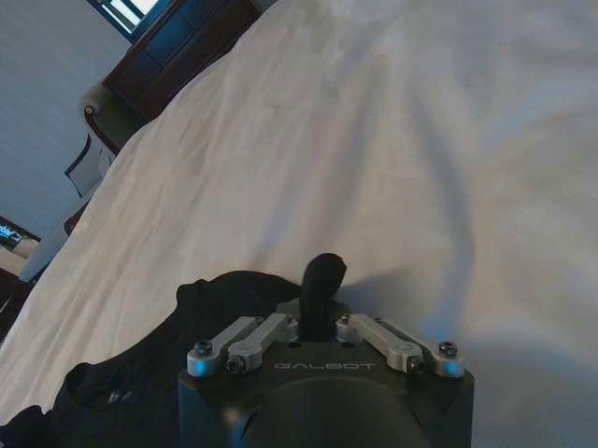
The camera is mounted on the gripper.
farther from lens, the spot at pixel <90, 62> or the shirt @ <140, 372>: the spot at pixel <90, 62>
